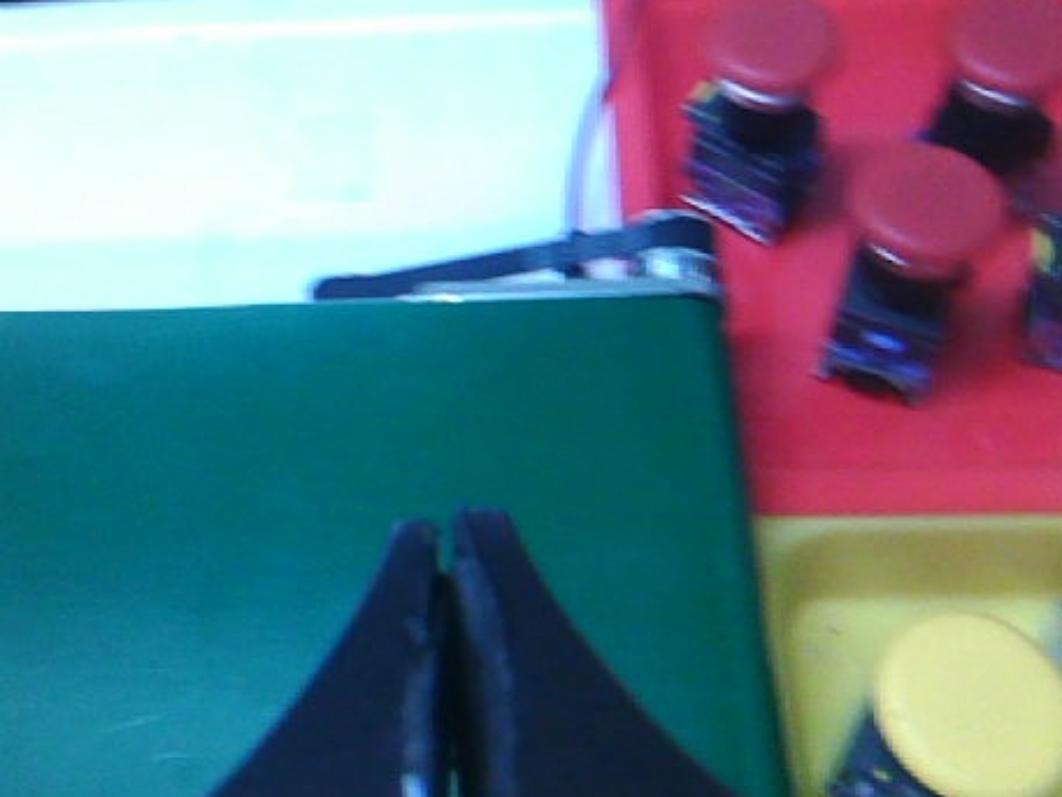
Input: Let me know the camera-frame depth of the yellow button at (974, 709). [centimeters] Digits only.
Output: 22.7
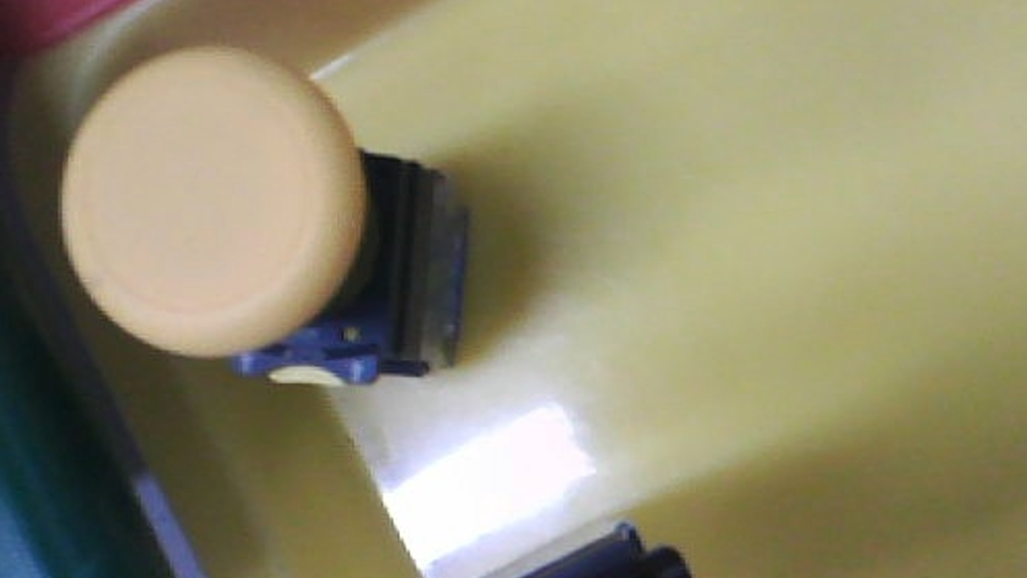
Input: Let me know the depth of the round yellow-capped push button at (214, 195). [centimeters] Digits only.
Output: 12.8
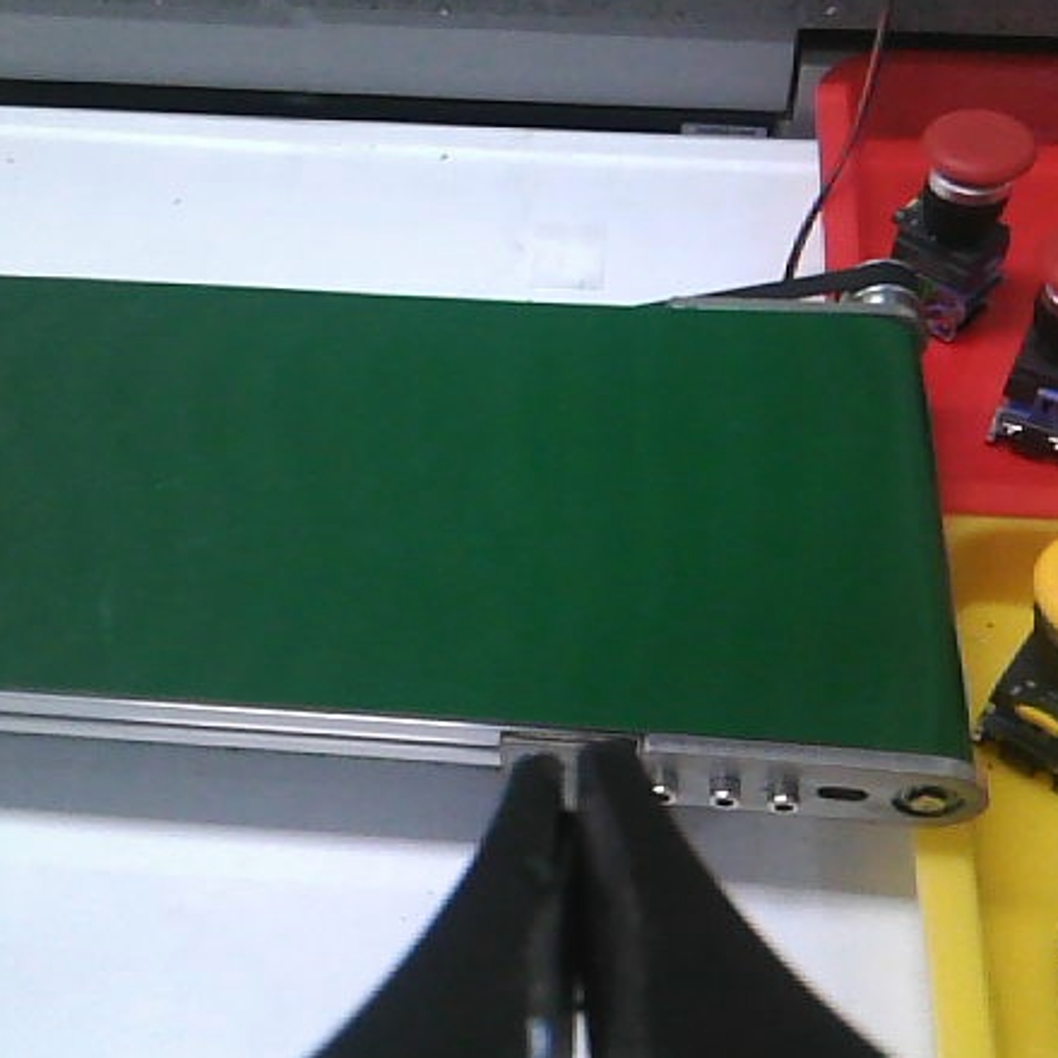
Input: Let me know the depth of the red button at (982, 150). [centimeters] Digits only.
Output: 39.8
